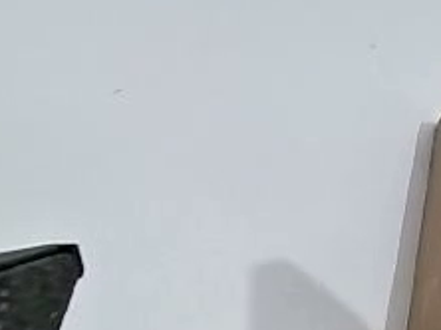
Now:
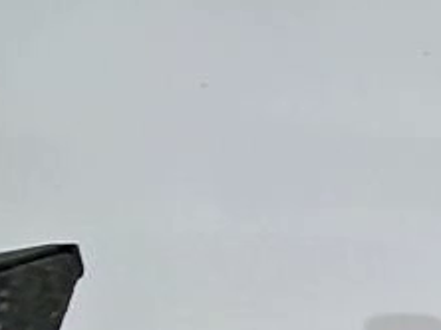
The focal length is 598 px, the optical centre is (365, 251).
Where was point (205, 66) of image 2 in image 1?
[129, 70]
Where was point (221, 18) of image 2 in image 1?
[147, 15]
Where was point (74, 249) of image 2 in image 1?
on the gripper
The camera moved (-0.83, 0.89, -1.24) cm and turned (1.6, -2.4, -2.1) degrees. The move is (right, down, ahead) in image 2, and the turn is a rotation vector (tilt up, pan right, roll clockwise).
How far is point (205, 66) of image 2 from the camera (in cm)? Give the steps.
Same point in image 1: (129, 70)
Lens distortion: small
Corrected for the turn = (129, 70) rotated by (-1.6, 2.4, 2.1) degrees = (166, 83)
Parallax in x = 166 - 205 = -39 px
Pixels from centre = 166 - 365 = -199 px
Depth = (focal length × move right - pixels from centre × move ahead) / parallax = (598 × (-0.83) - (-199) × (-1.24)) / (-39) = (-496.34 - 246.76) / (-39) = -743.1 / (-39) = 19.1 cm
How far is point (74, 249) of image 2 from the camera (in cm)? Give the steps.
Same point in image 1: it moves with the camera, so can't triangulate
Depth ≈ 9.4 cm
